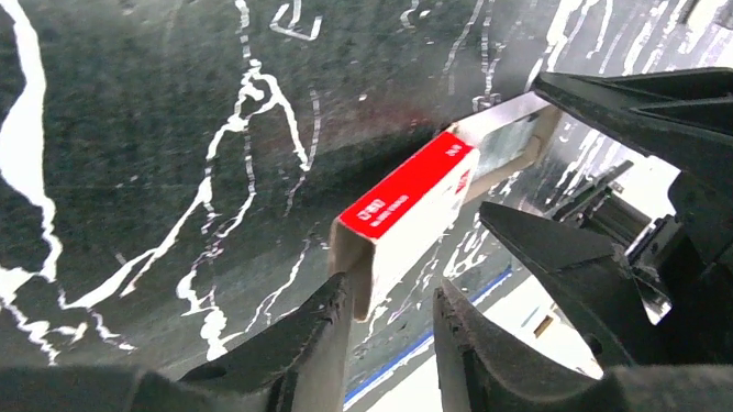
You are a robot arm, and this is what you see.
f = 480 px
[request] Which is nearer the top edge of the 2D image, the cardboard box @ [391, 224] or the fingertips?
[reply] the cardboard box @ [391, 224]
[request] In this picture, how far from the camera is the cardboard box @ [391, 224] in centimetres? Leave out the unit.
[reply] 14
